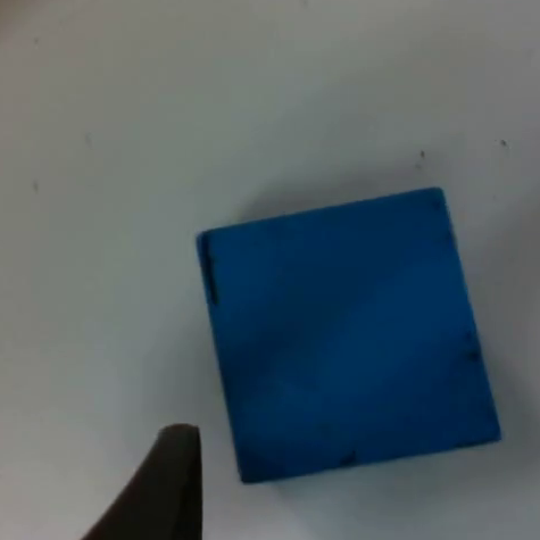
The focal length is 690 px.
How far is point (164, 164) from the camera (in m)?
0.192
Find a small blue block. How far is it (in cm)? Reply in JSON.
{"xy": [348, 347], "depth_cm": 13.6}
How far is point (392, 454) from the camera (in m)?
0.133
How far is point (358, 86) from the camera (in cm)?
19.3
